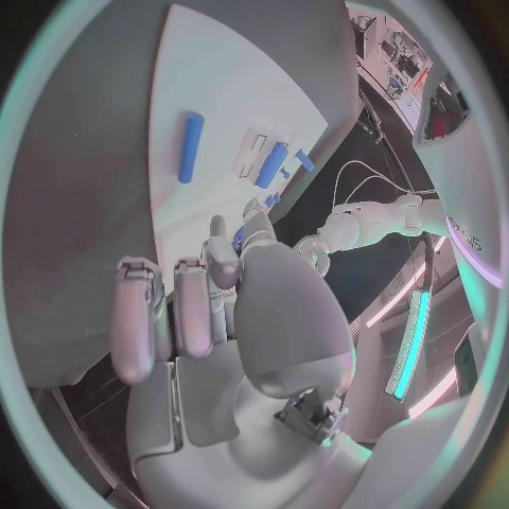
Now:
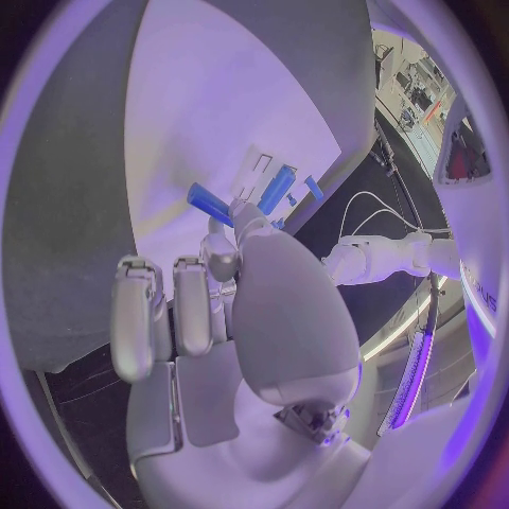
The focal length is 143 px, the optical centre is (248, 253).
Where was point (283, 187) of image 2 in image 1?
[277, 162]
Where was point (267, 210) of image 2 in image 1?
[264, 184]
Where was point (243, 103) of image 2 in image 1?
[242, 94]
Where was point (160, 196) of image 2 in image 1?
[176, 179]
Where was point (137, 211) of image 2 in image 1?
[156, 195]
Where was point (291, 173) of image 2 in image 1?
[283, 148]
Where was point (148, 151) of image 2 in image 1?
[169, 140]
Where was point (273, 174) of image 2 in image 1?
[268, 151]
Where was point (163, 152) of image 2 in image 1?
[180, 140]
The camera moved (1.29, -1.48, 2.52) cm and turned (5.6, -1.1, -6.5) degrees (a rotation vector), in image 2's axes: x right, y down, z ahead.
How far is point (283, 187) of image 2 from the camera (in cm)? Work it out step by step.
Same point in image 1: (277, 162)
Lens distortion: too large to triangulate
Depth ≈ 16.4 cm
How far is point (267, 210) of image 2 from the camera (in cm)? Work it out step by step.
Same point in image 1: (264, 184)
Lens distortion: too large to triangulate
Depth ≈ 19.0 cm
